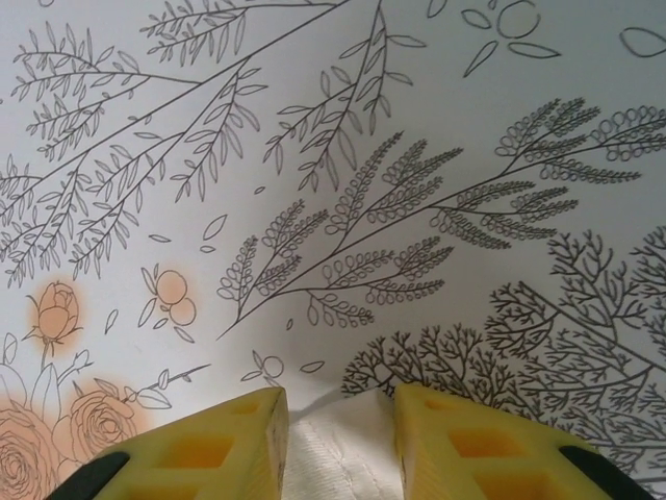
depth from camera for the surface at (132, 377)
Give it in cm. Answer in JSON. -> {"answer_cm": 11.9}
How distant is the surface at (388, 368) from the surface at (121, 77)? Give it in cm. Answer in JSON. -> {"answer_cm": 10.9}
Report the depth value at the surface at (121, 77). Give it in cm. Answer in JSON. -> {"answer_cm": 11.5}
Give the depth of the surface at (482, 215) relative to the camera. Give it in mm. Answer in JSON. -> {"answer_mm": 89}
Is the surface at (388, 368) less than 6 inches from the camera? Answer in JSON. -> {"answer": true}
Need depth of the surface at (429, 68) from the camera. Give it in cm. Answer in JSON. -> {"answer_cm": 9.1}
